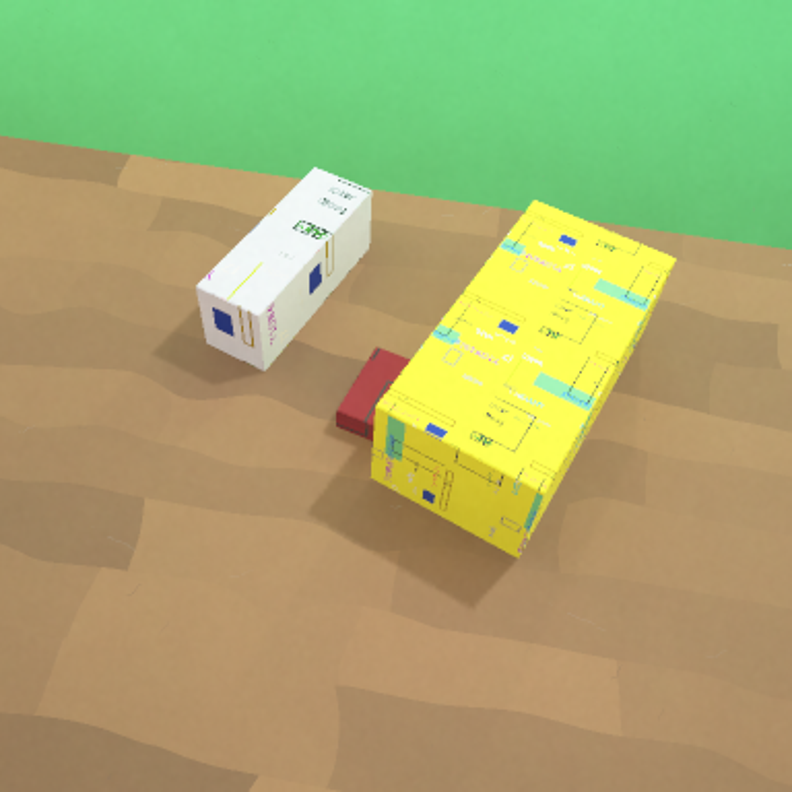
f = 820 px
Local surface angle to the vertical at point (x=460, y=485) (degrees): 0 degrees
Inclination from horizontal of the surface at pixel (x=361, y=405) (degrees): 1 degree
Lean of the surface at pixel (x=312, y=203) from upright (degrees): 90 degrees
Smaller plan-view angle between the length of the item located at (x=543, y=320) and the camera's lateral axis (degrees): 59 degrees
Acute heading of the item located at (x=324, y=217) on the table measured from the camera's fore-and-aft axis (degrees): 24 degrees
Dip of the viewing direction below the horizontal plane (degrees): 53 degrees
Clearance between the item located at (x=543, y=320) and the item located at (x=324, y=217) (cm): 9.6 cm
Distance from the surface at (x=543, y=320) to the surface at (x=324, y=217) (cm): 16.1 cm
